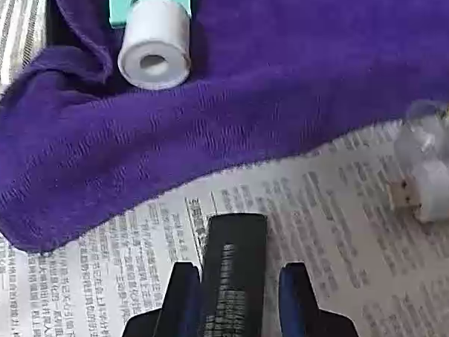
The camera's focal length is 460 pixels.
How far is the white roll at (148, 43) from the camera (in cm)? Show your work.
Actual span: about 2.7 cm
Edges: (123, 43), (188, 43)
Apparent span = 188 - 123 = 65 px
Depth = focal length * actual span / apparent span = 460 * 2.7 / 65 = 19.1 cm
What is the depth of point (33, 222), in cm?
14.9
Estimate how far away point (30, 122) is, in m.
0.142
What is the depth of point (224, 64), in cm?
20.5
